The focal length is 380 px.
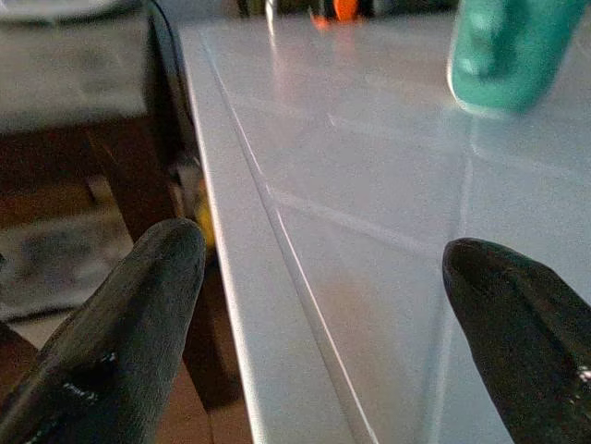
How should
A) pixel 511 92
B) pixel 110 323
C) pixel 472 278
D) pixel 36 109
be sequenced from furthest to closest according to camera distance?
pixel 36 109 → pixel 511 92 → pixel 472 278 → pixel 110 323

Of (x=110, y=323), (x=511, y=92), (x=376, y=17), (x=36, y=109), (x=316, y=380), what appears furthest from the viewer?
(x=376, y=17)

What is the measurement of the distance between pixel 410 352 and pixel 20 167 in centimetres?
41.2

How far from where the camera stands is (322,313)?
14.7cm

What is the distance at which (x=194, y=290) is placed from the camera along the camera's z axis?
96 mm

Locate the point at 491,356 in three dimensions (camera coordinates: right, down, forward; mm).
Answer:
(42, 29, 80)

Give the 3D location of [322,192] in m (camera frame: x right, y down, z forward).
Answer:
(0.014, -0.016, 0.213)

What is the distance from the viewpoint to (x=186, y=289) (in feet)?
0.288

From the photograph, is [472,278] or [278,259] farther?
[278,259]

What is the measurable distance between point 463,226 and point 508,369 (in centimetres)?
12.2

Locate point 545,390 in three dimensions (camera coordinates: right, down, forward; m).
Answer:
(0.043, 0.029, 0.064)

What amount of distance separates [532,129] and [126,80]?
0.382 metres

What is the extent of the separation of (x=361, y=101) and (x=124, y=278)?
0.289 meters

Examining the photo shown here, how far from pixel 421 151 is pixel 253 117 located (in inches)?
5.39

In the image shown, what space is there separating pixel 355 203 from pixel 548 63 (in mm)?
178

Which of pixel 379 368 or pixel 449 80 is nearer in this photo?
pixel 379 368

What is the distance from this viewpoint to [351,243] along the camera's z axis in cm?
17.9

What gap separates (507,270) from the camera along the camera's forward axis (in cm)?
7.8

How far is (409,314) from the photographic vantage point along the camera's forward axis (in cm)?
14.5

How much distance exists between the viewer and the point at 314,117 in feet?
0.980

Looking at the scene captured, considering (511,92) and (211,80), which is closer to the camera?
(511,92)

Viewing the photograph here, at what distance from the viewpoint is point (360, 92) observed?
337mm

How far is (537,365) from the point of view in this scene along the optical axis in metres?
0.066
